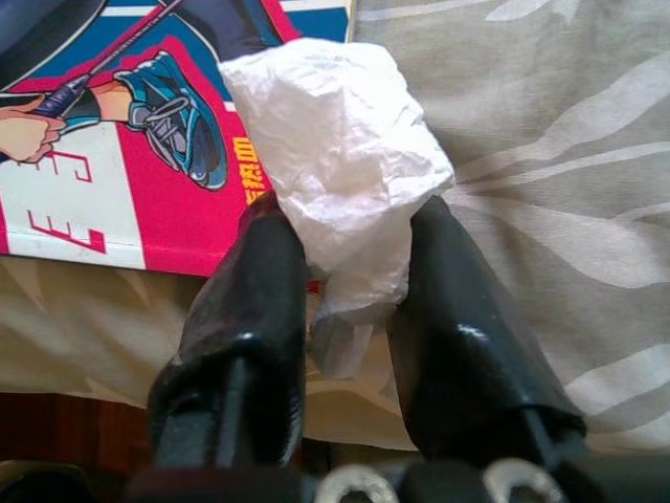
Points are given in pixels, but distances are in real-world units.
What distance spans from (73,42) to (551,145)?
13.1 centimetres

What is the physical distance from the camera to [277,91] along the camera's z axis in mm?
69

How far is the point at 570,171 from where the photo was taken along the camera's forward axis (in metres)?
0.10

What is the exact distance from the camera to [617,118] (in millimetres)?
99

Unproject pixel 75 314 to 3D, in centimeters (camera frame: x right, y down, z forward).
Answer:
(-8.5, 2.2, 14.0)

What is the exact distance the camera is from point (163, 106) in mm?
115

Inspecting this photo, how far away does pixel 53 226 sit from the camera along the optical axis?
124 mm

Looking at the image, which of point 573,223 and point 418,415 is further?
point 573,223

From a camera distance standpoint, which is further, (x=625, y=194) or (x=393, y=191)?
(x=625, y=194)

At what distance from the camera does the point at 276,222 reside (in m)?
0.07

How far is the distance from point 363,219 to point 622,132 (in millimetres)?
76

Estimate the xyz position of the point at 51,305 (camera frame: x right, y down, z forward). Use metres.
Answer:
(-0.093, 0.019, 0.141)

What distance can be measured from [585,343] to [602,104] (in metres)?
0.06

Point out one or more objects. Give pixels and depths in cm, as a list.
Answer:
- crumpled white tissue (336, 169): 6.8 cm

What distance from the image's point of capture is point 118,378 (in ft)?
0.48

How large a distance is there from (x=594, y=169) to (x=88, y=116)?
0.14 metres

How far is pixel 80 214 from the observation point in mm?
122

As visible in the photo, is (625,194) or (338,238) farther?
(625,194)
